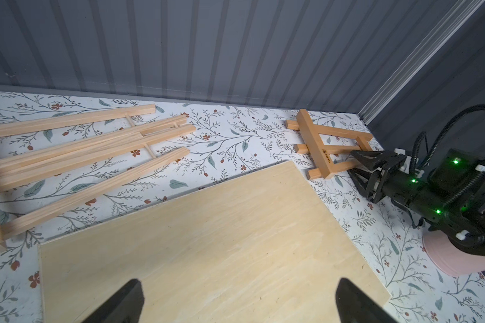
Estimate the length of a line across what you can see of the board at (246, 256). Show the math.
True size ≈ 49.3 cm
Endpoints: (39, 256), (361, 256)
Size in the image = 361 − 39 = 322 px
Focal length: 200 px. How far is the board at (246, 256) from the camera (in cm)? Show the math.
Depth = focal length × true size ÷ size in the image = 200 × 49.3 ÷ 322 = 30.6 cm
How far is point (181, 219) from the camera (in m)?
0.324
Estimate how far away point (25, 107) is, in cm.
35.7
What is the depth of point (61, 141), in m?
0.341
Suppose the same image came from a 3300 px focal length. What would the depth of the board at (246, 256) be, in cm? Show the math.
Depth = focal length × true size ÷ size in the image = 3300 × 49.3 ÷ 322 = 505.2 cm
